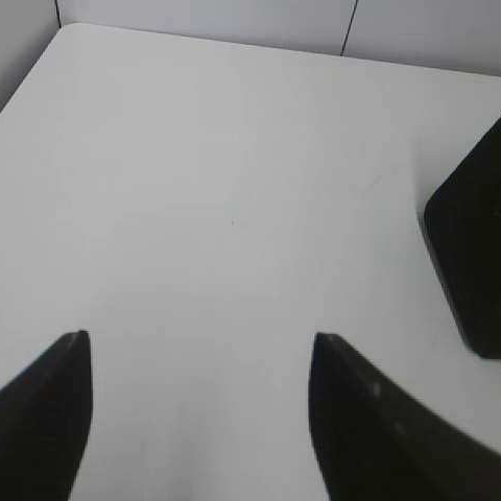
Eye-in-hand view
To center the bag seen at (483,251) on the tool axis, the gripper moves 0.21 m to the right and 0.07 m down.
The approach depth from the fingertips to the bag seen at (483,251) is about 0.24 m.
